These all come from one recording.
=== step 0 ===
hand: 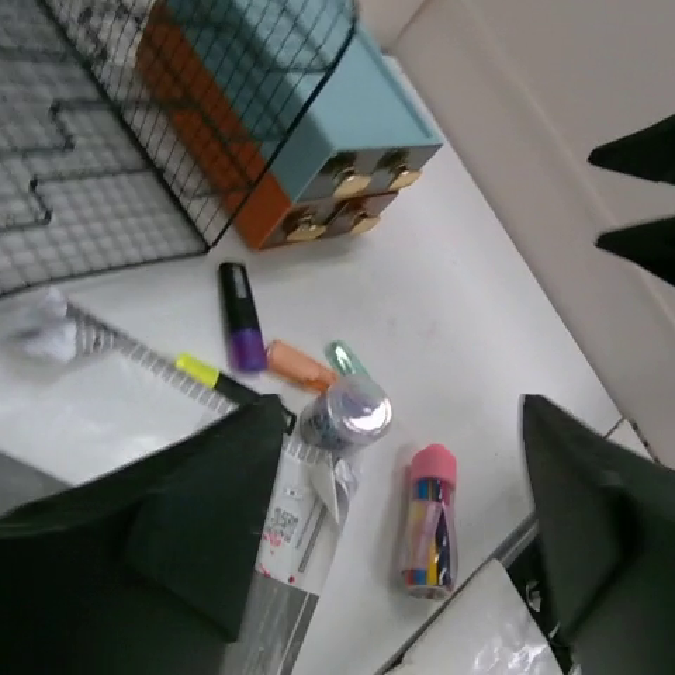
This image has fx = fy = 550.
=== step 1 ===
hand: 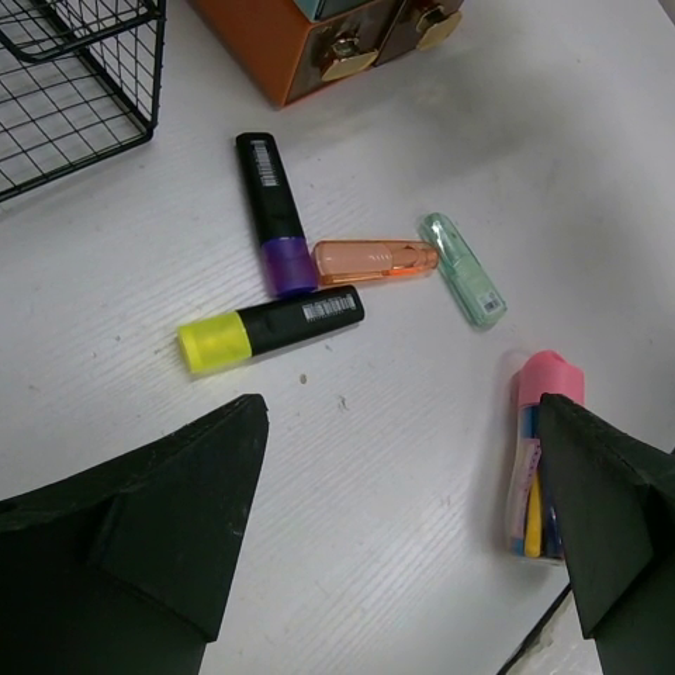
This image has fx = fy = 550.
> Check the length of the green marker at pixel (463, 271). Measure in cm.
8.7
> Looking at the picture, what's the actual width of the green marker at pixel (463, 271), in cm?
2.7
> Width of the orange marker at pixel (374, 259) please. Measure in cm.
2.6
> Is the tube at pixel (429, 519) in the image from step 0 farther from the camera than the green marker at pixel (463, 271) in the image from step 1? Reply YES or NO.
YES.
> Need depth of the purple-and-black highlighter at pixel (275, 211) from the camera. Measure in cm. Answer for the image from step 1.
32.1
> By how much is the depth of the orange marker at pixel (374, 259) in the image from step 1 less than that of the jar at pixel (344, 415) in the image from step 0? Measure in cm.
9.4
